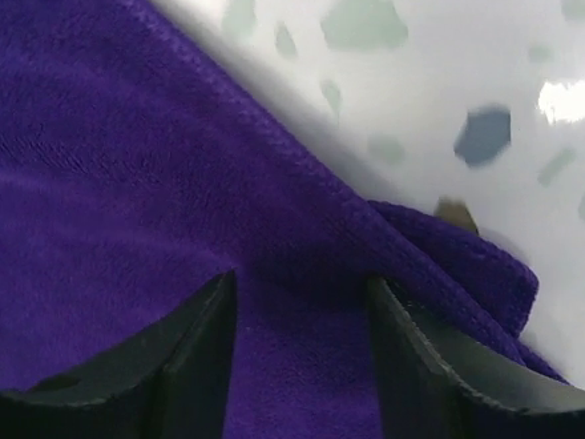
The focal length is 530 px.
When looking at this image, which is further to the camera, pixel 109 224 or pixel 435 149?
pixel 109 224

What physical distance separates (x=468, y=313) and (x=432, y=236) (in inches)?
0.87

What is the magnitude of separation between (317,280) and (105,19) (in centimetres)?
8.9

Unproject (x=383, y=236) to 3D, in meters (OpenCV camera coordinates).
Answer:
(0.023, 0.004, 0.134)

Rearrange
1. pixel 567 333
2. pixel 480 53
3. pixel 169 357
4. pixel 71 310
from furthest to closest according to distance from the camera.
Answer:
pixel 71 310, pixel 567 333, pixel 480 53, pixel 169 357

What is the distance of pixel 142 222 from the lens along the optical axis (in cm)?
15.6

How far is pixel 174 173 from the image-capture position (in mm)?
146

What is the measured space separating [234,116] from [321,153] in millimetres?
25

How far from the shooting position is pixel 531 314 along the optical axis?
14.3 centimetres

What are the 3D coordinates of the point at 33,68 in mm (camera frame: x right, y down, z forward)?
(-72, -42, 146)

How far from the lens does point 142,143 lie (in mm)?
146

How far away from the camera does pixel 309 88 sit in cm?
13.3

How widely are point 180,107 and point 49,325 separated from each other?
0.102 meters

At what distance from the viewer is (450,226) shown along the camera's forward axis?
0.446 feet

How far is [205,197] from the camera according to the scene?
14.6cm

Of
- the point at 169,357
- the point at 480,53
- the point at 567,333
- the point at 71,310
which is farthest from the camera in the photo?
the point at 71,310

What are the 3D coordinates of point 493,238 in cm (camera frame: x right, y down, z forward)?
(5.3, 0.5, 13.6)

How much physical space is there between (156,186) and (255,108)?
0.125 feet

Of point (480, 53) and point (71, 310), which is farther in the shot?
point (71, 310)

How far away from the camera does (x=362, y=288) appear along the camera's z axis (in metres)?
0.143

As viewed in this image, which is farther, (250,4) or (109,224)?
(109,224)

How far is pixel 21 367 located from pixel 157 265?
9.1 cm

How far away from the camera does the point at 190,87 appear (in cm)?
13.5
